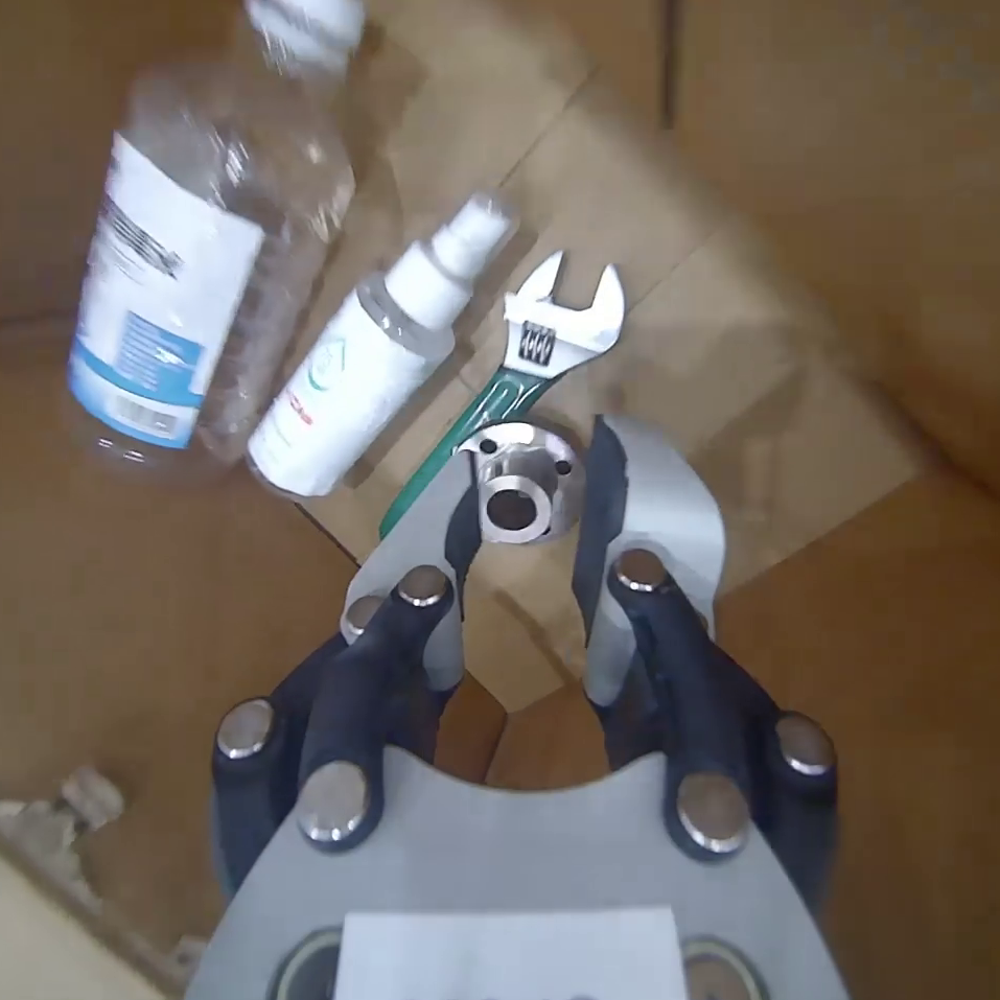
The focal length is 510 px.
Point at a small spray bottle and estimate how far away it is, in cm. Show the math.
Position in the image: (361, 369)
Endpoints: (342, 306), (426, 379)
Size in pixels = √((426 − 342)² + (379 − 306)²) = 111 px
Actual size ≈ 3.6 cm
Depth = focal length × actual size ÷ size in pixels = 510 × 3.6 ÷ 111 = 16.5 cm
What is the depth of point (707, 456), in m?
0.187
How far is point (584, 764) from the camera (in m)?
0.188
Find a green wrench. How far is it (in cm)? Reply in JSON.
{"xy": [554, 331], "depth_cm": 17.7}
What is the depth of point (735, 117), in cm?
8.7
